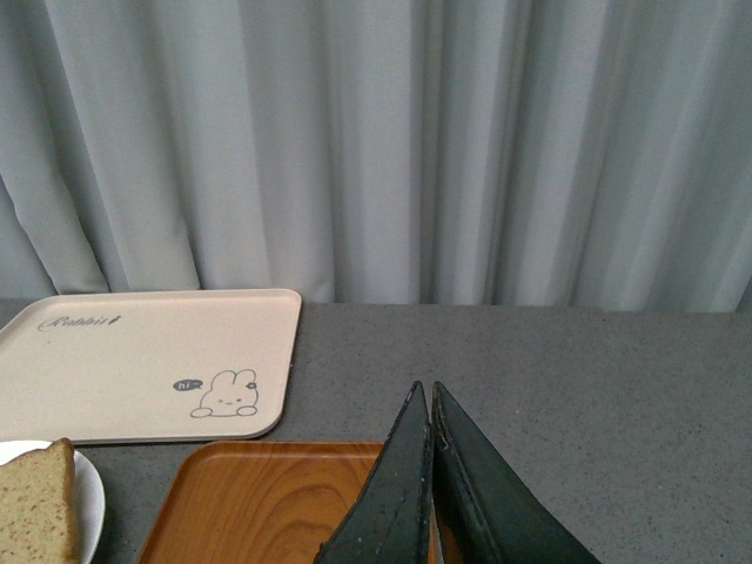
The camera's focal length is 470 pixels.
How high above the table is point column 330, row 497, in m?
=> approx. 0.000 m
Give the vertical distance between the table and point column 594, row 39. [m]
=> approx. 0.338 m
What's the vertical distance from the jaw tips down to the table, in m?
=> approx. 0.285 m
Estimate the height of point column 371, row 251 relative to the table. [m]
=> approx. 0.081 m
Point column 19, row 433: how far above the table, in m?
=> approx. 0.000 m
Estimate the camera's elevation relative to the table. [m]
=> approx. 0.355 m
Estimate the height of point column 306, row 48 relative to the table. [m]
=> approx. 0.330 m
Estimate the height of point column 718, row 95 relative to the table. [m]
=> approx. 0.281 m
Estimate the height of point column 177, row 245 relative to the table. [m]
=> approx. 0.094 m
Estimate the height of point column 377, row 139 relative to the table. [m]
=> approx. 0.232 m
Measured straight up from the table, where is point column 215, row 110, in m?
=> approx. 0.267 m
